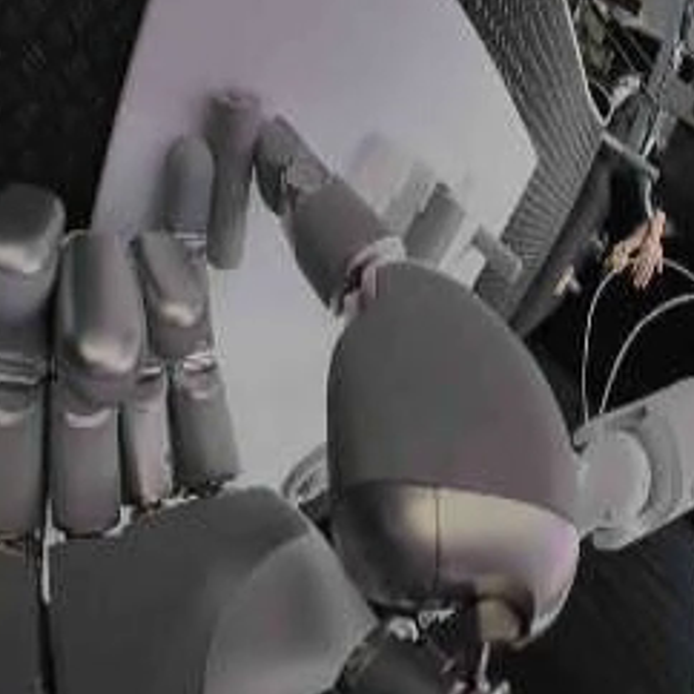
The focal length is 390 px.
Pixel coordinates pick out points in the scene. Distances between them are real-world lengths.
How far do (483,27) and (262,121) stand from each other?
0.483 feet

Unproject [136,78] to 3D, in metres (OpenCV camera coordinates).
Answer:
(-0.053, -0.056, 0.079)

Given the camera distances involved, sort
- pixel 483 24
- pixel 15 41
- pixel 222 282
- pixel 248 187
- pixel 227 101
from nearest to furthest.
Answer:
pixel 15 41 → pixel 227 101 → pixel 248 187 → pixel 222 282 → pixel 483 24

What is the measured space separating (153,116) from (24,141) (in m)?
0.04

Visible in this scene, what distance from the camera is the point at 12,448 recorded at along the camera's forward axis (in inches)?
2.50

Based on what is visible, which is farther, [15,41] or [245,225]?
[245,225]

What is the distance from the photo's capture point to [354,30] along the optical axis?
0.12 m

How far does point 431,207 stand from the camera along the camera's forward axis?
186 mm

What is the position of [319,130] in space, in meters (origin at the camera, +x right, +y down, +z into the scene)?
(-0.008, -0.066, 0.137)

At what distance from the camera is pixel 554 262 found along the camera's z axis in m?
1.34

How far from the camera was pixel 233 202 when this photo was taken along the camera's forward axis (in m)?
0.12

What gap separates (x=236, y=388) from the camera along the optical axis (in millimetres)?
194

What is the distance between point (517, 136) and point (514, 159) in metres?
0.02

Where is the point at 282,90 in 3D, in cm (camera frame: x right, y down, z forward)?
(-1.9, -6.9, 11.5)

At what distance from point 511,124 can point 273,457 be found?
0.880ft

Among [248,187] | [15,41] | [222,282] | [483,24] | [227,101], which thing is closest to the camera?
[15,41]

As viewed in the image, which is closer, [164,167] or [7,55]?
[7,55]

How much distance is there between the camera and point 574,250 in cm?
141.3

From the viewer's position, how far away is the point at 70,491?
2.76 inches

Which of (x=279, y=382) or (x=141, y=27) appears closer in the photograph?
(x=141, y=27)

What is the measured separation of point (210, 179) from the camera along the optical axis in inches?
4.22

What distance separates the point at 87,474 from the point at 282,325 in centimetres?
12.8

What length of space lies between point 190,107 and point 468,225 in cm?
23.3
